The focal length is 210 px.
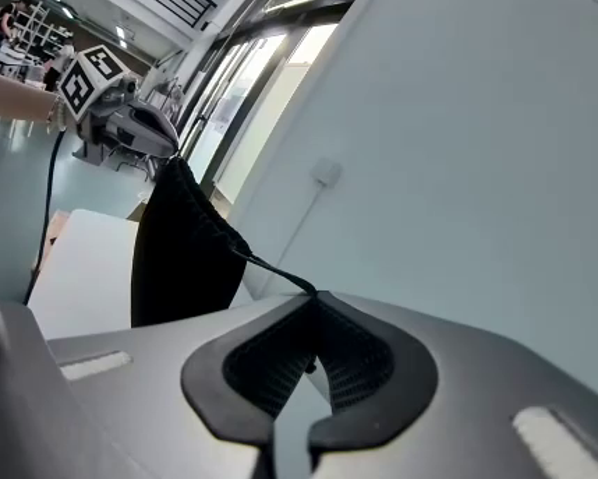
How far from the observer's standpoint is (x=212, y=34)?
105.33 inches

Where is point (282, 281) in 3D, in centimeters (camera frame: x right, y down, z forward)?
(-6.0, 15.0, 76.6)

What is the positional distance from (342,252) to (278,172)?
1.402 ft

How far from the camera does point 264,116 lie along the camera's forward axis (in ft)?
4.97

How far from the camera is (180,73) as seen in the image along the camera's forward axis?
9.404 ft

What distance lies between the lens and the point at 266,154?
2.835ft

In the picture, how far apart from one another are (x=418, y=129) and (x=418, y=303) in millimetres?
491

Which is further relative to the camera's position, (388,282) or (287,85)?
(287,85)

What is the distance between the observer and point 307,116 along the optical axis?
0.76 meters

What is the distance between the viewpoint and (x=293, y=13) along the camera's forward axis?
1.34m

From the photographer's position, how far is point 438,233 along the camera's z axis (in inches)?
18.74

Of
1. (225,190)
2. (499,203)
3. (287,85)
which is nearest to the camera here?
(499,203)

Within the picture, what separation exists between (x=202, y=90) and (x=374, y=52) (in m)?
2.93

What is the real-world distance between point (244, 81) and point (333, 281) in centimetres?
217.0

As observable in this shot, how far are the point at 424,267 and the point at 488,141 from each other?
0.38 metres

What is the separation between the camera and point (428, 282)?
48.6 cm

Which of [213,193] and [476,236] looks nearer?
[476,236]

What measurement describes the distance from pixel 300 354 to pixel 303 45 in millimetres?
2158

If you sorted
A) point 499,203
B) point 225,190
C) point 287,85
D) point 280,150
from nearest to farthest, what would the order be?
point 499,203
point 280,150
point 287,85
point 225,190

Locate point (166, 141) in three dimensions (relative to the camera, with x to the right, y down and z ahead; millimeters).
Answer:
(-189, -127, 246)

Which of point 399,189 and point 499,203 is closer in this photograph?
point 499,203

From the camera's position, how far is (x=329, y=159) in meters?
0.66

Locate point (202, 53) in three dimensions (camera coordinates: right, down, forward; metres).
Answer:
(-1.960, -3.414, 2.831)
